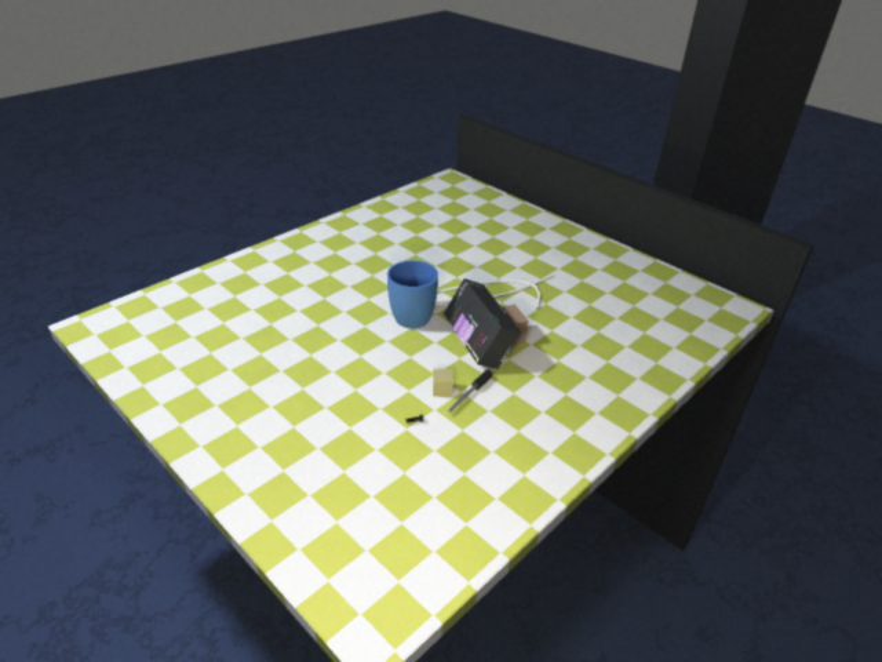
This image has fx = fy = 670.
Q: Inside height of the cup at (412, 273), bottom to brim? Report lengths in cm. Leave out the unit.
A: 9
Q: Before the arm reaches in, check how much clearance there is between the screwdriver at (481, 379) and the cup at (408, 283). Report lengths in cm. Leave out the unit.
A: 16
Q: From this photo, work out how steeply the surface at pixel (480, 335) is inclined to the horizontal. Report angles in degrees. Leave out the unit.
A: 62
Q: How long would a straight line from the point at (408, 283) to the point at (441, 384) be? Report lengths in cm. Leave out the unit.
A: 26
